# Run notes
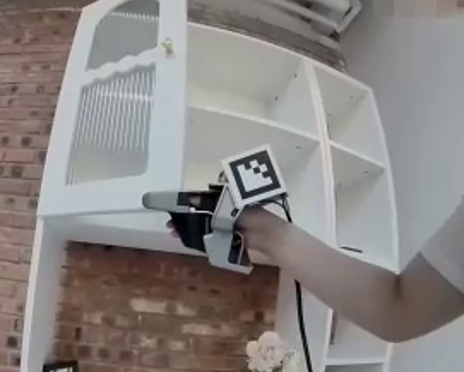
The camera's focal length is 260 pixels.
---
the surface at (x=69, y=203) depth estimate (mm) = 441
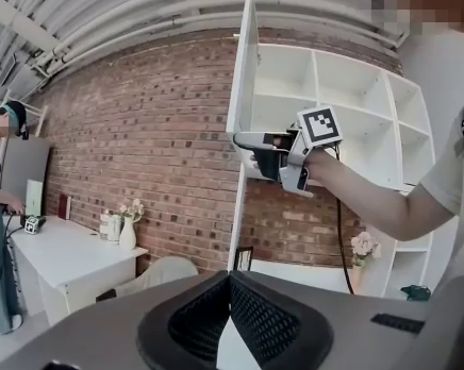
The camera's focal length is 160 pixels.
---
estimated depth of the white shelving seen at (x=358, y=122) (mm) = 647
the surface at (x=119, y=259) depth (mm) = 702
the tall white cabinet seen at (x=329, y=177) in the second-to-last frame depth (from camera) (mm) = 768
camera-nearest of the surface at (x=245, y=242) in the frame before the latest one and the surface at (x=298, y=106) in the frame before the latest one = surface at (x=245, y=242) in the frame before the latest one
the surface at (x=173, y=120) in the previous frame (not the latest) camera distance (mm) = 600
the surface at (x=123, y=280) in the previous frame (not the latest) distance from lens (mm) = 710
